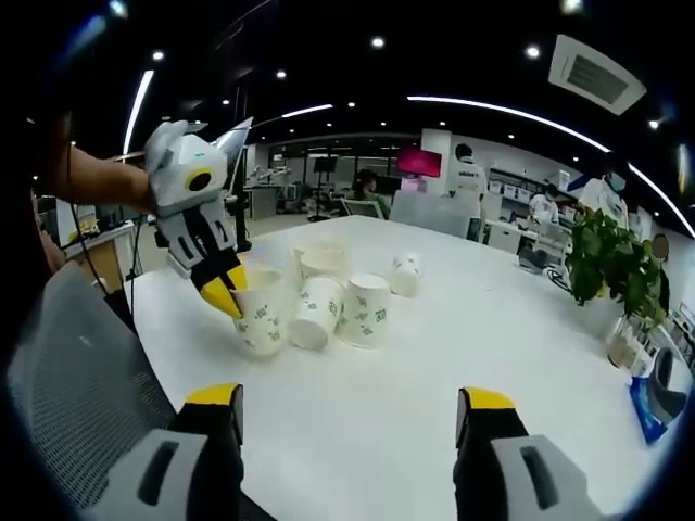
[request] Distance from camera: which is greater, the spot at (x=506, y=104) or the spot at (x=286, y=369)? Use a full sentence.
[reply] Between the spot at (x=506, y=104) and the spot at (x=286, y=369), the one lying at greater depth is the spot at (x=506, y=104).
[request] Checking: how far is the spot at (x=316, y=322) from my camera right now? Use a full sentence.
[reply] The spot at (x=316, y=322) has a depth from the camera of 25.0 cm.
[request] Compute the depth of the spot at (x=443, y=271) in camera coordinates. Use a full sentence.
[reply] The range from the camera to the spot at (x=443, y=271) is 46.0 cm.
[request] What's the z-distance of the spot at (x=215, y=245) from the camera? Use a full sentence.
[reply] From the viewpoint of this photo, the spot at (x=215, y=245) is 20.8 cm away.
